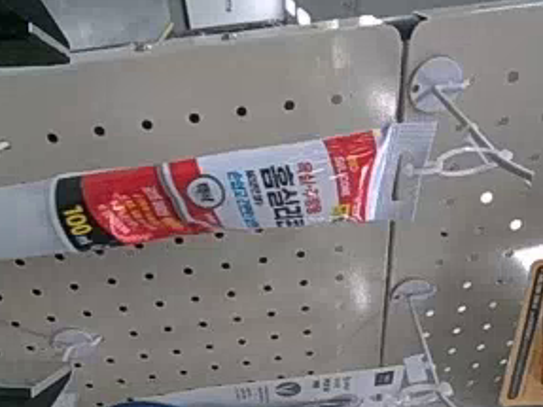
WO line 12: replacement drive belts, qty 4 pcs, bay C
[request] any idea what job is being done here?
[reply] It looks like picking or hanging a product on a pegboard display, though no contact with a gripper is clear.
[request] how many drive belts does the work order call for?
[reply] It calls for 4 pcs.
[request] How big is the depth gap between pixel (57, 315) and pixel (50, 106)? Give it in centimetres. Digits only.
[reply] 8.0
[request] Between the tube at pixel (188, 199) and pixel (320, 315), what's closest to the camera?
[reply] tube at pixel (188, 199)
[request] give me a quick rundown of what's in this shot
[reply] A red and white tube with Korean text hangs sideways in the frame from a hook on a grey pegboard, with other hooks and partly visible packages around it.
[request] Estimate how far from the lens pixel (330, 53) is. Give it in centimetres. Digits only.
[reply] 23.9
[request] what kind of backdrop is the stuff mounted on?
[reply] A light grey perforated pegboard panel with hooks on it.
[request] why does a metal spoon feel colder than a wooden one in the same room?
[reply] Metal conducts heat away from your hand faster than wood does.
